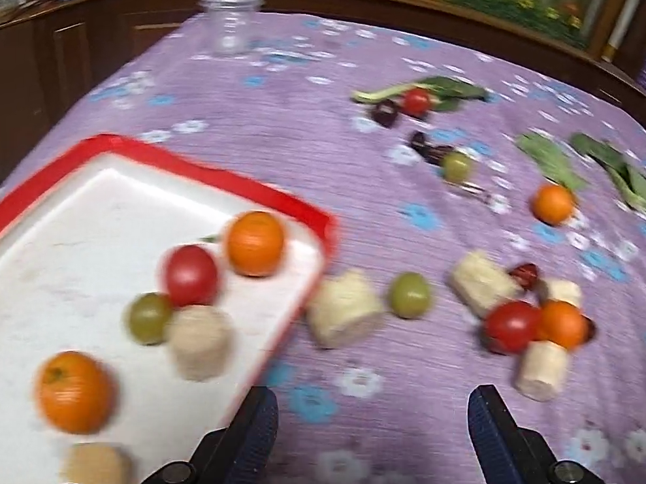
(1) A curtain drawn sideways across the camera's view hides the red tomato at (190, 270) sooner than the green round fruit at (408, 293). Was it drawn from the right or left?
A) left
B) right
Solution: A)
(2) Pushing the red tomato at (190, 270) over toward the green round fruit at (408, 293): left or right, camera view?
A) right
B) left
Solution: A)
